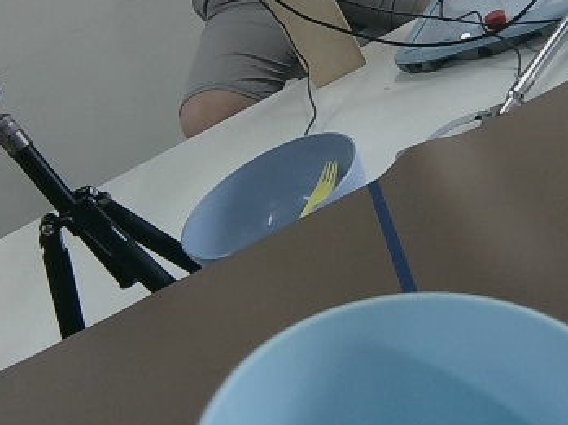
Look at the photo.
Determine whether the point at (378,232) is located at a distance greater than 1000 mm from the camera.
no

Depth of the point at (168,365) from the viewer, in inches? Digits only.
22.9

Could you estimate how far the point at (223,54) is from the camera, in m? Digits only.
1.441

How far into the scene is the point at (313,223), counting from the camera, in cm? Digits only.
63.6

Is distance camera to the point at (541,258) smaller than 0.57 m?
yes

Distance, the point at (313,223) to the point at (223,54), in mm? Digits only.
873

